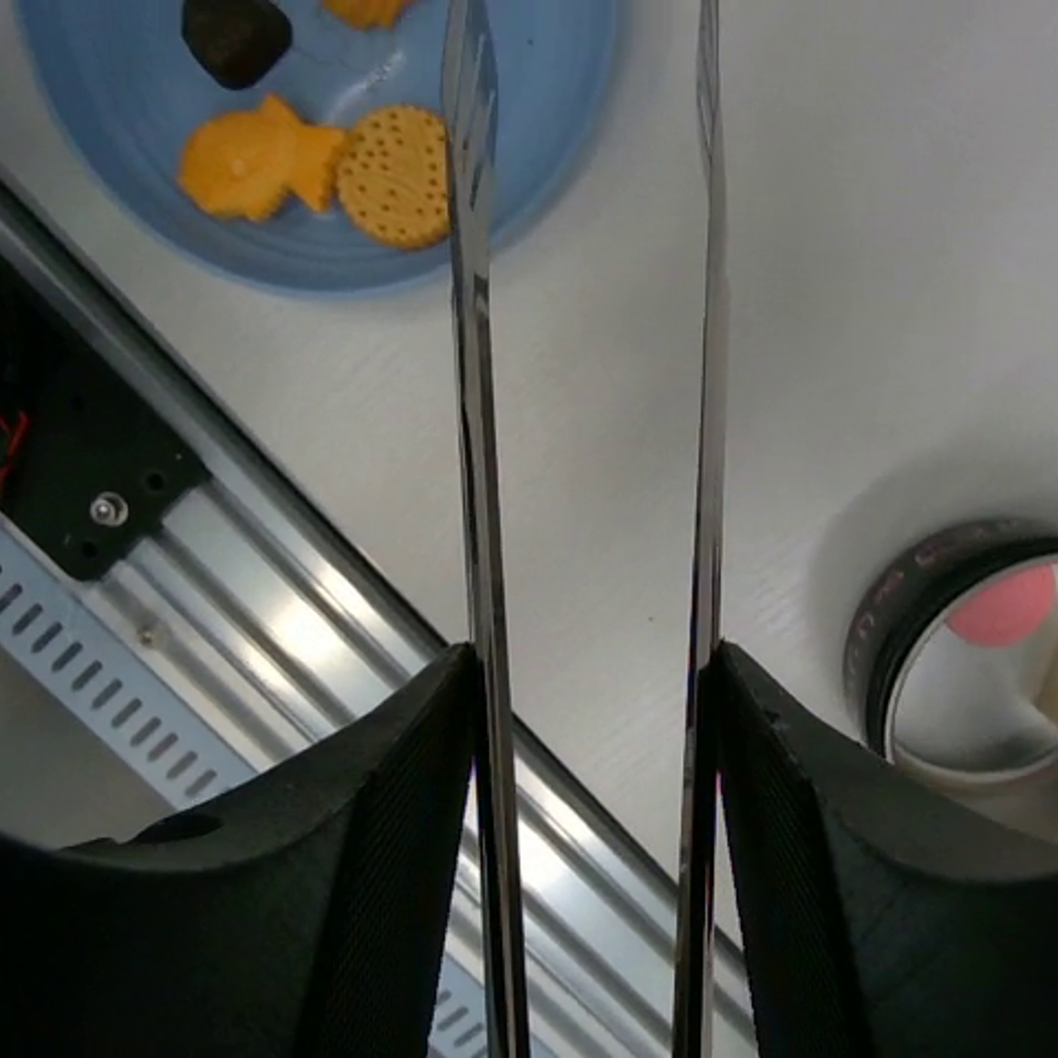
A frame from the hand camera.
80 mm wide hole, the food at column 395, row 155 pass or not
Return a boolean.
True
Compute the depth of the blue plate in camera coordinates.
~298 mm
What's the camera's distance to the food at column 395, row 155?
~295 mm
